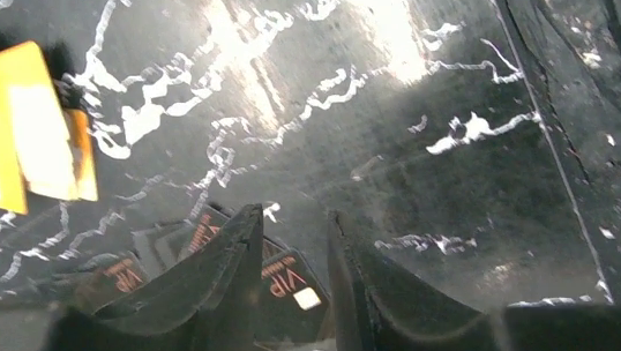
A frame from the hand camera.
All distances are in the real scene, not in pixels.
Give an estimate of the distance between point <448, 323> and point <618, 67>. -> 16.5 cm
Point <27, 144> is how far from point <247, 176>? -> 13.8 cm
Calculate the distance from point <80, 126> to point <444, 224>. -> 20.6 cm
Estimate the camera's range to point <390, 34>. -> 20.3 cm
